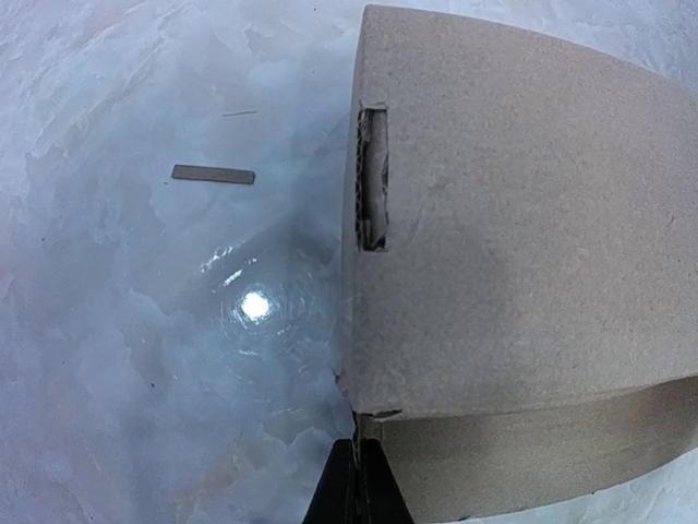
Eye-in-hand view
Q1. I need the actual distance from the spot at column 317, row 475 to the box at column 513, row 273, not the on-screen one. Roughly is fine. Don't guess: give "not visible" if it isn't shown.
A1. About 0.09 m

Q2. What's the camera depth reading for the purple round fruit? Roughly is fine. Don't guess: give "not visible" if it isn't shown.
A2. not visible

Q3. Locate the small loose cardboard strip and estimate the distance from the camera (m). Don't guess: give "not visible" if it isn't shown.
A3. column 213, row 174, 0.12 m

